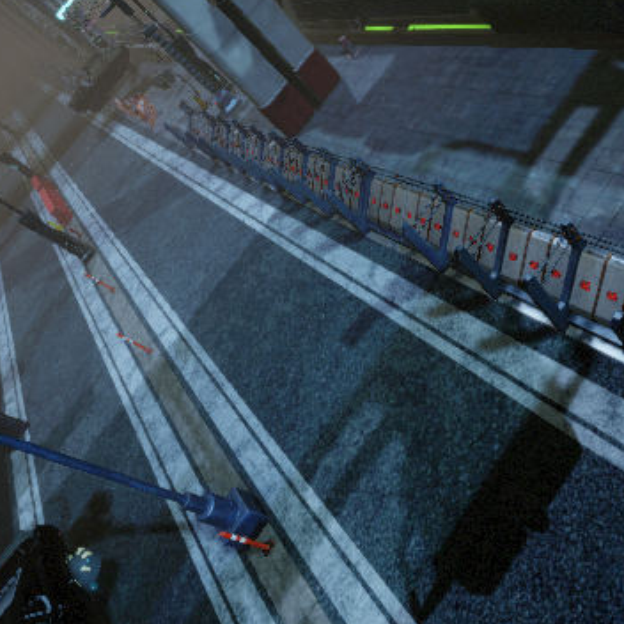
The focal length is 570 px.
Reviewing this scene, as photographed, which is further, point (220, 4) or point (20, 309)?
point (20, 309)

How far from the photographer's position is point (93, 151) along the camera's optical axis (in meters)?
28.1

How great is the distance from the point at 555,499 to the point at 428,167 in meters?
6.59

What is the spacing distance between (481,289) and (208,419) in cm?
601

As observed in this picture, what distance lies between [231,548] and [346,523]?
2289mm

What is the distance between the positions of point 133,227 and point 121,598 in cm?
1186

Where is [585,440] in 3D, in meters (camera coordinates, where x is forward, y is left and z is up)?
(6.54, -3.22, -1.48)

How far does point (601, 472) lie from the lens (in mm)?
6279

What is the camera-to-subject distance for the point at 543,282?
6.72 m

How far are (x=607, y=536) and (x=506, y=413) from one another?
5.96ft

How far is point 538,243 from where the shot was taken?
737 centimetres

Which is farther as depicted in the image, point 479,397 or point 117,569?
point 117,569

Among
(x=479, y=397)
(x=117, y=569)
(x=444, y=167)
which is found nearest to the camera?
(x=479, y=397)

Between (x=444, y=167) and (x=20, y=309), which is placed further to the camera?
(x=20, y=309)

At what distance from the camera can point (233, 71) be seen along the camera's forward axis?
13.6 metres

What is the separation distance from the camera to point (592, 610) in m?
5.81

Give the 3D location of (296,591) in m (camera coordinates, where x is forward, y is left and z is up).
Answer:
(8.33, 0.14, -3.75)

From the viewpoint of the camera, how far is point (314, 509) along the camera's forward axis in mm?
8794

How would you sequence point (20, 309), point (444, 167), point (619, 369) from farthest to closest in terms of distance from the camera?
1. point (20, 309)
2. point (444, 167)
3. point (619, 369)

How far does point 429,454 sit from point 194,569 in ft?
14.9

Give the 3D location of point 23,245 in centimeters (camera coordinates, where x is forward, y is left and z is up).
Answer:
(2700, 1284, 320)

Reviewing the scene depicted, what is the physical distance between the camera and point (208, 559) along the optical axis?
9.79 m

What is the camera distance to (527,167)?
905 cm
